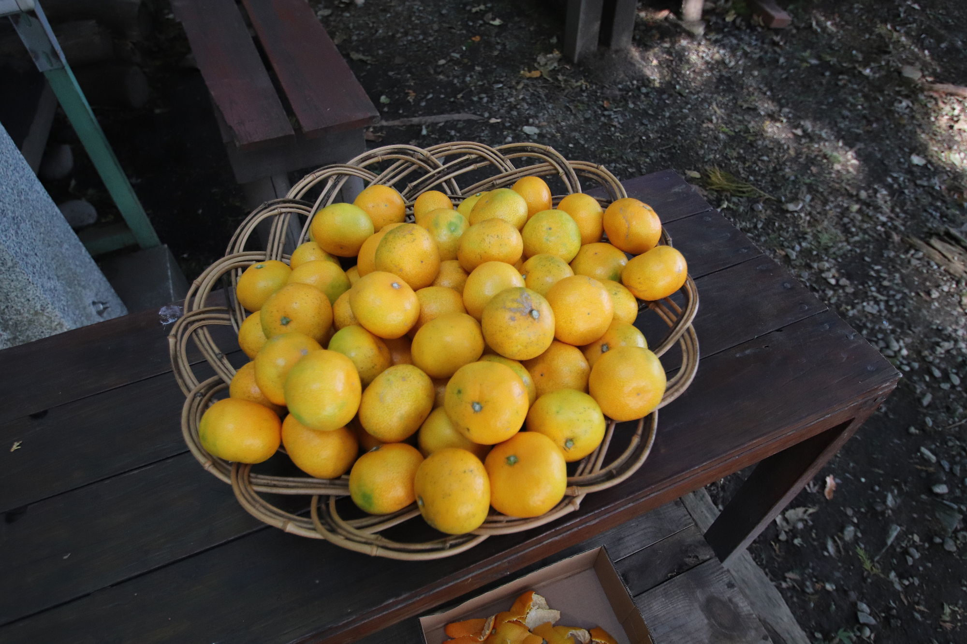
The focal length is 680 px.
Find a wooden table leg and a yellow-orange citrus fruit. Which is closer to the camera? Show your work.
Wooden table leg: pixel (778, 484), depth ≈ 73.7 cm
Yellow-orange citrus fruit: pixel (526, 475), depth ≈ 45.5 cm
Comparison: 45.5 < 73.7
Closer: yellow-orange citrus fruit
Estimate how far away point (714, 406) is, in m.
0.595
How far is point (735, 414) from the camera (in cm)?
58.8
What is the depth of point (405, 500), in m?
0.478
